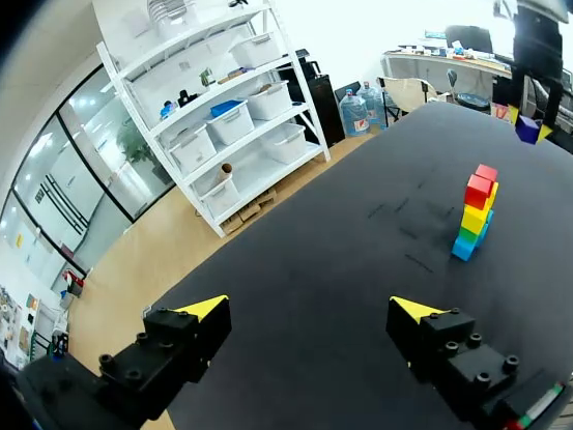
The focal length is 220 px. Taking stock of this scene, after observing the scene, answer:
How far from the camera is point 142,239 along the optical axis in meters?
2.226

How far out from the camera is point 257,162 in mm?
1921

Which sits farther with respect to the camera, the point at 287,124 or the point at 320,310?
the point at 287,124

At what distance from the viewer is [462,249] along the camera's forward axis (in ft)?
0.771

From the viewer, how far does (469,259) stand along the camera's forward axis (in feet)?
0.778

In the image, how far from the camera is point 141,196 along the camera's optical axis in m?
2.651

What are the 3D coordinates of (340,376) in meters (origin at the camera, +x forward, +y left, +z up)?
(0.213, -0.063, -0.203)

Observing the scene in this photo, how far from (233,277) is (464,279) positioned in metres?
0.393

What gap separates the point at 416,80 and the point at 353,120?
32.91 inches

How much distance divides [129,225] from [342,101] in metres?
3.247

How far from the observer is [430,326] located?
0.059 metres

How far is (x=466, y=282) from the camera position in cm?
21.9

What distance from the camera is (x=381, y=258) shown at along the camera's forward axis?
0.309 metres

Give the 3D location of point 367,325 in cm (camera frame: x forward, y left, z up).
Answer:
(24.8, -10.4, -14.7)

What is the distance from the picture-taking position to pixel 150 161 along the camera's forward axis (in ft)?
8.204

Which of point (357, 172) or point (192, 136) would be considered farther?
point (192, 136)

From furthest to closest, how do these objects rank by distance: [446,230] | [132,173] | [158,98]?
[132,173], [158,98], [446,230]

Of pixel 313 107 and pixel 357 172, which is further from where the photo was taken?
pixel 313 107

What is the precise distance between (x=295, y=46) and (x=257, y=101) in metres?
0.912

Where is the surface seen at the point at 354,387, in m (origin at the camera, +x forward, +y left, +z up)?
(0.196, -0.078, -0.211)

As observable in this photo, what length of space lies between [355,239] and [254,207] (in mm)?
1417

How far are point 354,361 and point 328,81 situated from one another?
2.066 metres

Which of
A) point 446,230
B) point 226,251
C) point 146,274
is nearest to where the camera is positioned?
point 446,230
